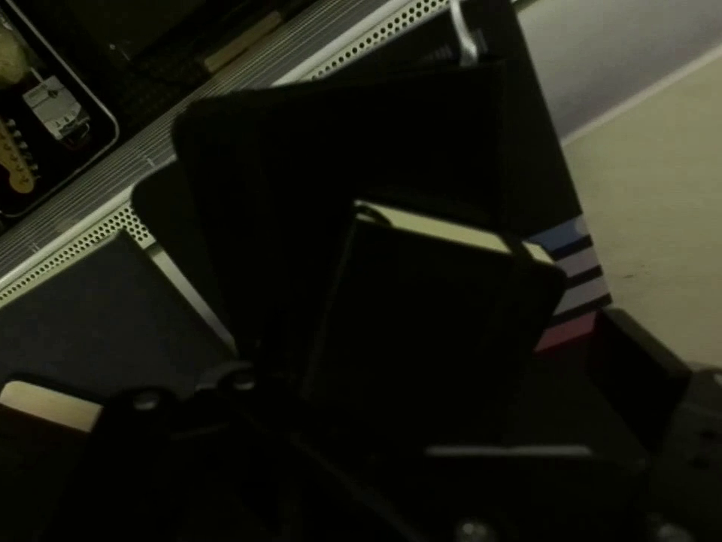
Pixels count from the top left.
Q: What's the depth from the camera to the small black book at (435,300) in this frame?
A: about 155 millimetres
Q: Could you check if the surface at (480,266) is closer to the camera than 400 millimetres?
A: yep
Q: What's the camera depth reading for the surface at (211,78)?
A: about 1108 millimetres
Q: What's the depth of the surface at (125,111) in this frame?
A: about 1135 millimetres
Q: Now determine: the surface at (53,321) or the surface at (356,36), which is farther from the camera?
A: the surface at (356,36)
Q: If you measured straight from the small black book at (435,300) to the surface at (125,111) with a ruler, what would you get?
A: about 1156 millimetres
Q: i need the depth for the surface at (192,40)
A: about 1094 millimetres
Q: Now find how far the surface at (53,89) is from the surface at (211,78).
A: about 315 millimetres
